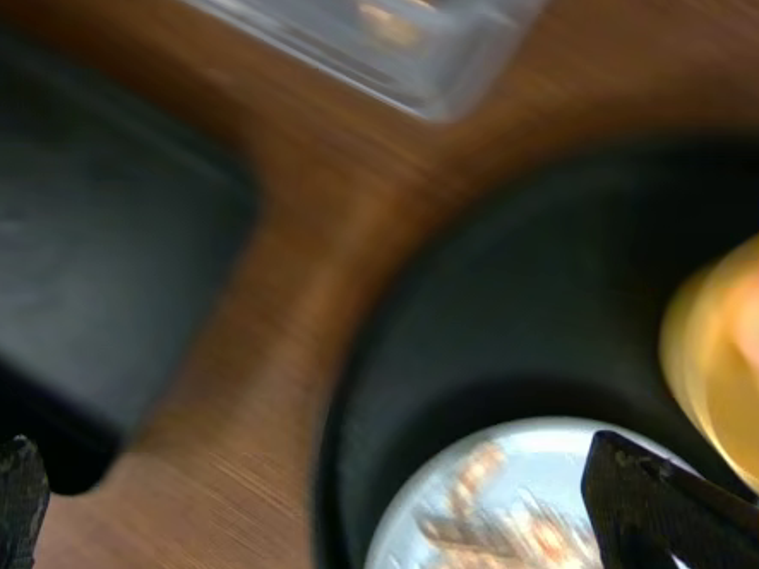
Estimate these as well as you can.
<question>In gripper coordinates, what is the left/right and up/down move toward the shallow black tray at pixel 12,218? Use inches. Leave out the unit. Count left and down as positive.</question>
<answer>(6.9, 1.6)</answer>
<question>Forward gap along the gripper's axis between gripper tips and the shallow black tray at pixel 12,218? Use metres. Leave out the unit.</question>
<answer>0.224</answer>
